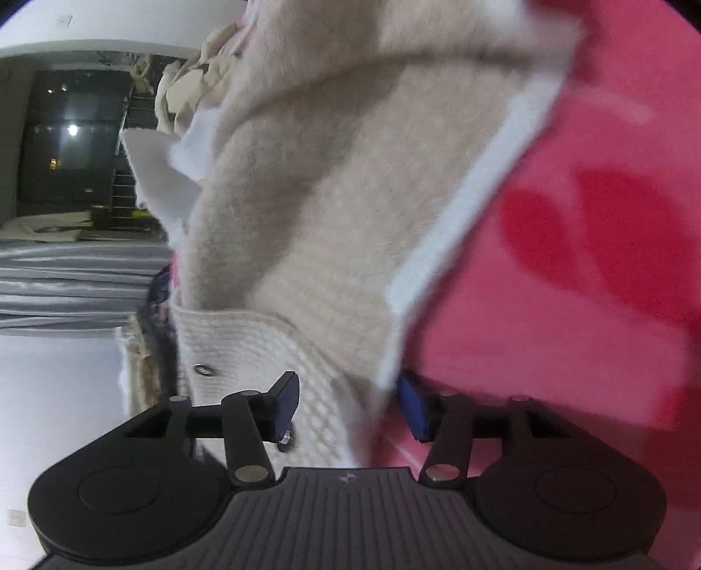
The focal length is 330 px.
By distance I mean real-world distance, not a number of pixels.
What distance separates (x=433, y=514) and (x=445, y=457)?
0.059 ft

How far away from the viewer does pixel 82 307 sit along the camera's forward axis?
1.38 m

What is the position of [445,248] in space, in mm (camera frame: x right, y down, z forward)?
(35, -19, 115)

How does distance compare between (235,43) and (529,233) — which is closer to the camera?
(529,233)

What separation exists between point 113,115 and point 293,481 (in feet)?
11.86

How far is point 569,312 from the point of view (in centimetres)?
8.2

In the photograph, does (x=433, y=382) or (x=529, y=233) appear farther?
(x=433, y=382)

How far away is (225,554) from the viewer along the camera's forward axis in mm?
37

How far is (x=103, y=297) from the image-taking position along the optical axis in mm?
1445

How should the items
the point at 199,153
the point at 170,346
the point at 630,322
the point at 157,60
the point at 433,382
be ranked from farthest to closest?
1. the point at 157,60
2. the point at 170,346
3. the point at 199,153
4. the point at 433,382
5. the point at 630,322

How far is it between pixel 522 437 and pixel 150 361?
799 mm

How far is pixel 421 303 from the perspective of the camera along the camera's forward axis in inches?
4.98

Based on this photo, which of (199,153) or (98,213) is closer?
(199,153)

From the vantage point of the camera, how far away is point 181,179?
47.7cm

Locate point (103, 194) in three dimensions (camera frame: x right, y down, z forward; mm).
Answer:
(-2487, -1071, 2427)

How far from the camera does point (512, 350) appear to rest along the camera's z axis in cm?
9.9

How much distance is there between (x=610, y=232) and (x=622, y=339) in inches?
1.20

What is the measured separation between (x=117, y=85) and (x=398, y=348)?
11.900 ft

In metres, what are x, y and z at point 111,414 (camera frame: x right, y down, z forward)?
(-1.240, 0.585, 1.265)

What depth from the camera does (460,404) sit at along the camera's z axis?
0.279 feet

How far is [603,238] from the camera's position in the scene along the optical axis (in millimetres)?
71

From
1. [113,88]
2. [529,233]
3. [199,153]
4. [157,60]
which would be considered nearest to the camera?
[529,233]

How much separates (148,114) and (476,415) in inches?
139.04
